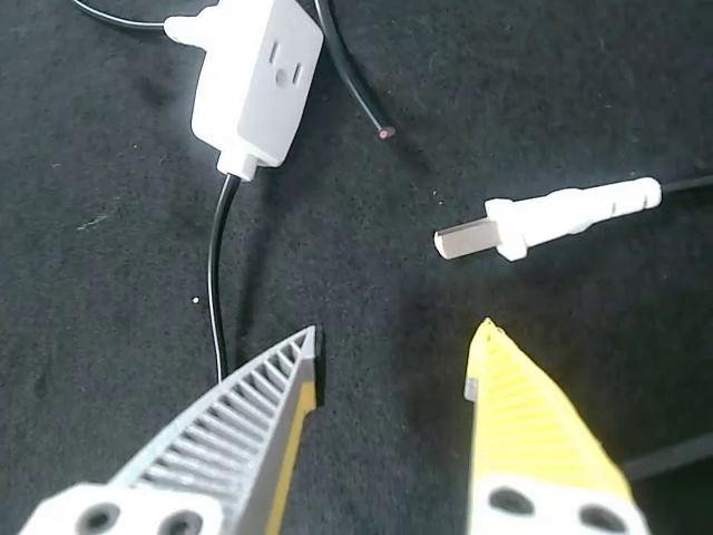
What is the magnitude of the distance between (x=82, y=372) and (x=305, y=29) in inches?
5.70

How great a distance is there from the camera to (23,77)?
0.226m

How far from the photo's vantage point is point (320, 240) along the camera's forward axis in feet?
0.533

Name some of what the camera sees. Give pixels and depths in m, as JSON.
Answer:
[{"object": "loose plug", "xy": [547, 219], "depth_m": 0.127}, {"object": "outlet socket", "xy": [251, 77], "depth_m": 0.148}]

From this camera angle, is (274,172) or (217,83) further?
(274,172)

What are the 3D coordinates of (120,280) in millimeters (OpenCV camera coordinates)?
(-83, 7, 189)

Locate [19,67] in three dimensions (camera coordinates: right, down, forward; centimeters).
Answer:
(-14.6, -8.7, 22.9)

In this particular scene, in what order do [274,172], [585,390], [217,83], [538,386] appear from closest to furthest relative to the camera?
[538,386] < [585,390] < [217,83] < [274,172]

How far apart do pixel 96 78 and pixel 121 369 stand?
0.119 meters

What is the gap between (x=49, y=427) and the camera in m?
0.190

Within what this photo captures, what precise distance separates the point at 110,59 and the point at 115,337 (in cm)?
11.3

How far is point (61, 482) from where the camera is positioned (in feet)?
0.602

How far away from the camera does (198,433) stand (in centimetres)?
9.1

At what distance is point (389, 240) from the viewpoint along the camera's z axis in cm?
15.4

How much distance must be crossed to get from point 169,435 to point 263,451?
0.017m

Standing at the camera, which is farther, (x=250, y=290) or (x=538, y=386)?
(x=250, y=290)

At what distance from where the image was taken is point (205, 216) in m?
0.180

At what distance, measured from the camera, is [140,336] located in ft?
0.595
